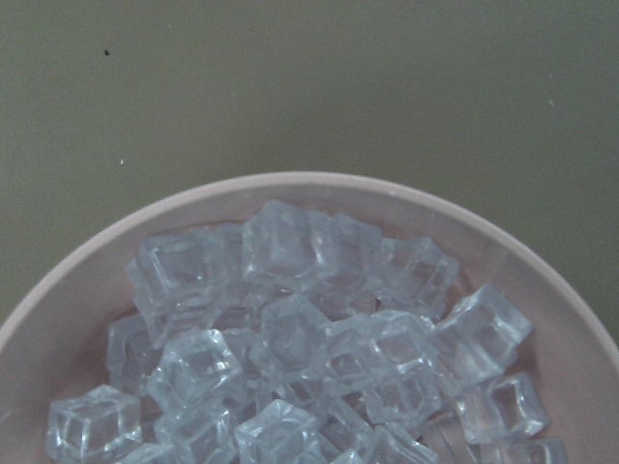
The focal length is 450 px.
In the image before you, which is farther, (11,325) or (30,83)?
(30,83)

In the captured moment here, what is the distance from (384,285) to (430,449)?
0.069 metres

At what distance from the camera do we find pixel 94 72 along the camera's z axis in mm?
217

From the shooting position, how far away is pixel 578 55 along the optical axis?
22.1 cm

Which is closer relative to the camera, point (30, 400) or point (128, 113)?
point (30, 400)

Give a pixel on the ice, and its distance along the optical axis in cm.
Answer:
[290,338], 15.3 cm

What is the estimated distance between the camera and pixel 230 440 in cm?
15.7

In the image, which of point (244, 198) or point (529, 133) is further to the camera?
point (529, 133)

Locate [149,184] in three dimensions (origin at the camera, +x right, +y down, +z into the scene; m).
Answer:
(-0.077, -0.024, 0.217)

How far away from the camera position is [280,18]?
219 mm

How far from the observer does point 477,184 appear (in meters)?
0.219

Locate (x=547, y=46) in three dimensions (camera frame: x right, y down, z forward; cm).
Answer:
(11.7, -9.3, 22.1)

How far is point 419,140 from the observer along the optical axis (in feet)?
0.719

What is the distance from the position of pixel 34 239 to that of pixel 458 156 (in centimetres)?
20.9

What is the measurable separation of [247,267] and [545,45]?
191mm

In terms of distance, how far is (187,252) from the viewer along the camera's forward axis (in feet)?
0.438

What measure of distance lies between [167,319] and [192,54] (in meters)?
0.138

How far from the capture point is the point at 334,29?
22.0 cm
